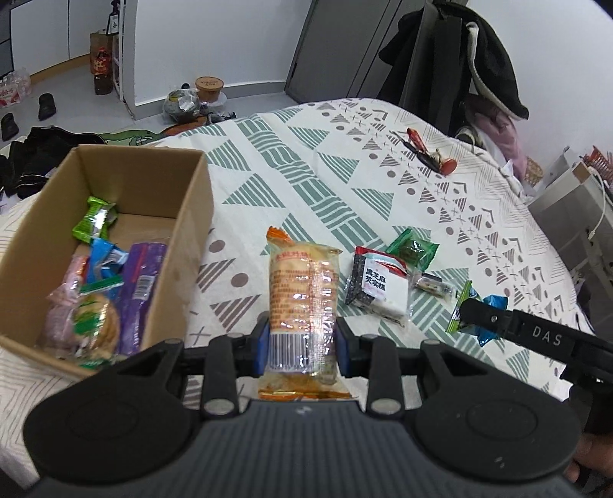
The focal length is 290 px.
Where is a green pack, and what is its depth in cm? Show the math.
Location: (416, 251)
Edges: (404, 262), (419, 237)
Size in pixels = √((419 - 404)² + (262 - 237)²) = 29 px
Physical size ≈ 3.6 cm
Depth = focal length × physical size / size in pixels = 290 × 3.6 / 29 = 36.0 cm
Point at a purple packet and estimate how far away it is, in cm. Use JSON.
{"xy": [141, 268], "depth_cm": 21.9}
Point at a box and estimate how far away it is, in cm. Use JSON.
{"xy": [160, 189], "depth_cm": 25.8}
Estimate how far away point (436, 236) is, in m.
0.398
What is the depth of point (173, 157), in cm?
23.0
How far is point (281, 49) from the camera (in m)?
1.281
